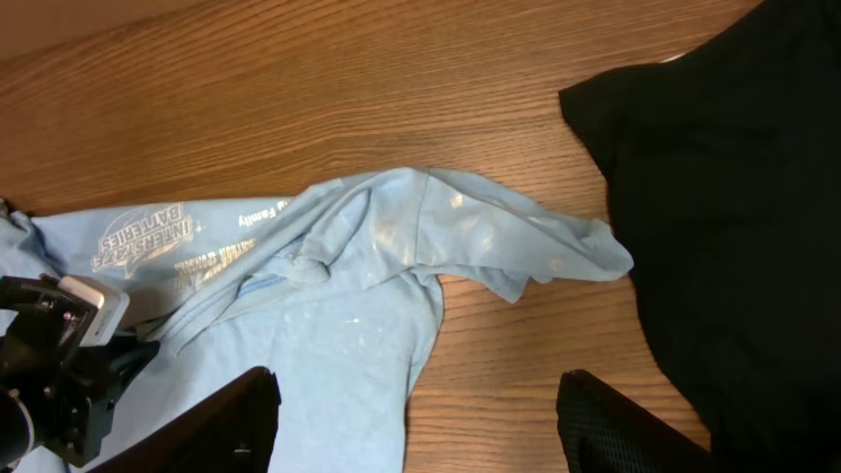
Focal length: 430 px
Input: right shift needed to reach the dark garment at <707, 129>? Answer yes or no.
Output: Yes
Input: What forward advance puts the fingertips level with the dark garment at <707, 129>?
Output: About 22.3 cm
